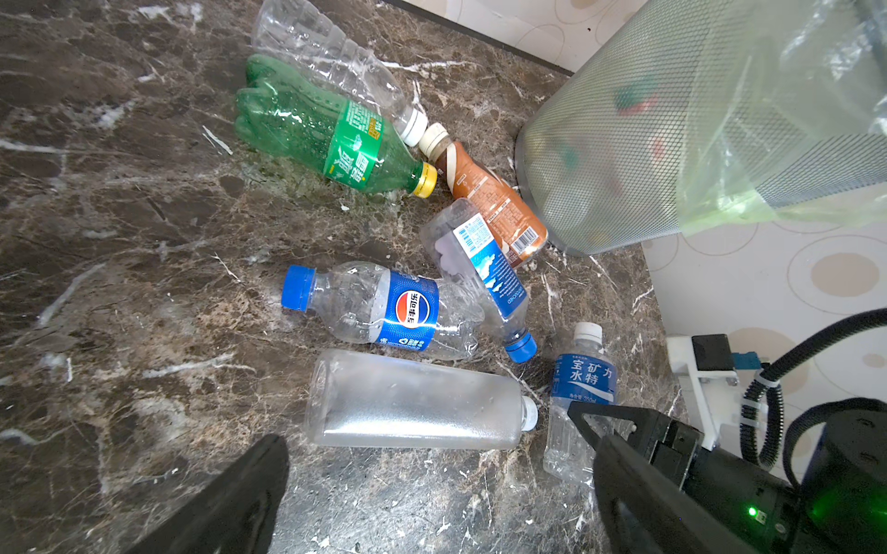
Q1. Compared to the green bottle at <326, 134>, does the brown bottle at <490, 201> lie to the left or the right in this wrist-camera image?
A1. Right.

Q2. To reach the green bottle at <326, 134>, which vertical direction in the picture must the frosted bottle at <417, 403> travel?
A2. Up.

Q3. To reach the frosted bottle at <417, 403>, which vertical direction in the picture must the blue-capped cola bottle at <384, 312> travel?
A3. Down.

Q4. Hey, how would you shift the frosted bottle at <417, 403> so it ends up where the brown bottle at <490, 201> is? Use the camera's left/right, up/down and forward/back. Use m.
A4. Right by 0.067m, then up by 0.156m, then forward by 0.090m.

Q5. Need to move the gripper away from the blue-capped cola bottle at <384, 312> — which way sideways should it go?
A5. Right.

